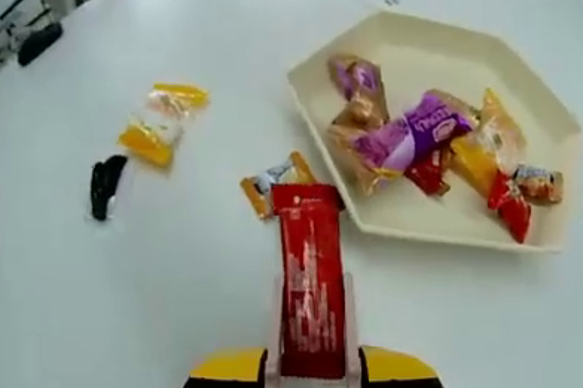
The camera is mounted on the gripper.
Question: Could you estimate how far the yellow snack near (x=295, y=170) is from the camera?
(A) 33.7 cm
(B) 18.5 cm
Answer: (B)

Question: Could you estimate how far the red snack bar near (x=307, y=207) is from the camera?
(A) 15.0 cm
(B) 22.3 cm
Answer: (A)

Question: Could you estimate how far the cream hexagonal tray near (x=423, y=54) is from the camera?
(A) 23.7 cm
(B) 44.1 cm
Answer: (A)

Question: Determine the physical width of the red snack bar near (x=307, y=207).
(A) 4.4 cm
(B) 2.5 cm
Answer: (B)

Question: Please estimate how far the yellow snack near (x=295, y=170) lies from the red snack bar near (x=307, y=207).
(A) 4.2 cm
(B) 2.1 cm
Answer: (A)

